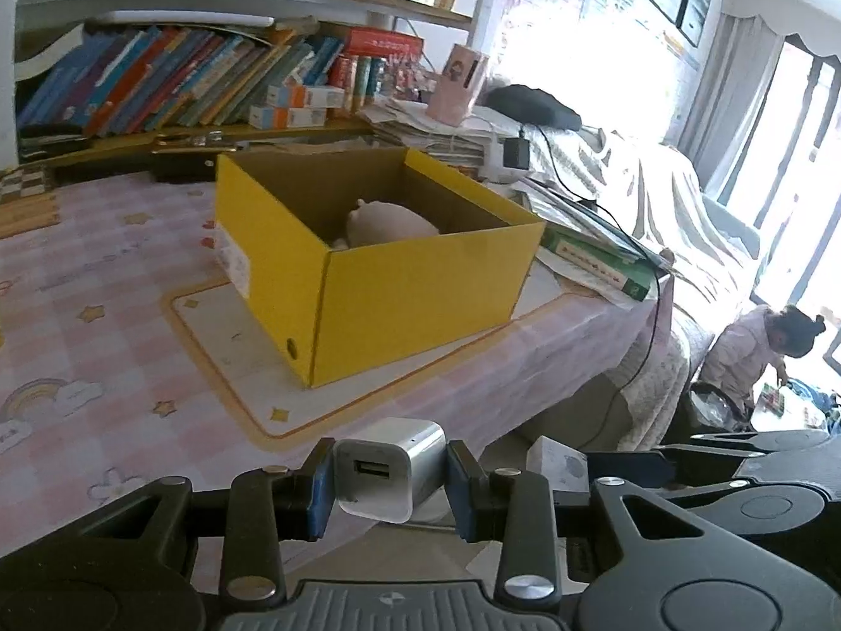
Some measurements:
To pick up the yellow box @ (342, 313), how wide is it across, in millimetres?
287 millimetres

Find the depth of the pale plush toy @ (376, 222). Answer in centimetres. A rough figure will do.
47 centimetres

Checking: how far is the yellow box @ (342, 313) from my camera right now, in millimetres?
325 millimetres

